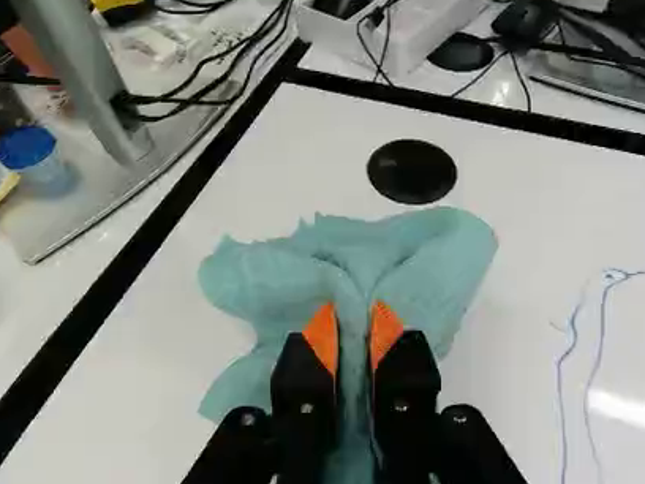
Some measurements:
Prompt: Range to the blue-lidded jar at (29, 154)? No need to be exact. Reply in plain English.
Response: Somewhere near 436 millimetres.

Prompt: Range to the green towel at (427, 258)? No need to be exact. Reply in plain English.
Response: Somewhere near 196 millimetres.

Prompt: Range to the black disc at (410, 171)? No need to be exact. Reply in plain English.
Response: Somewhere near 370 millimetres.

Prompt: Range to the spot at (225, 29)? No need to be exact. Reply in plain English.
Response: Somewhere near 644 millimetres.

Prompt: Range to the monitor stand at (56, 22)? No need to be exact. Reply in plain English.
Response: Somewhere near 338 millimetres.

Prompt: Range to the blue drawing at (562, 407)? No need to be exact. Reply in plain English.
Response: Somewhere near 238 millimetres.

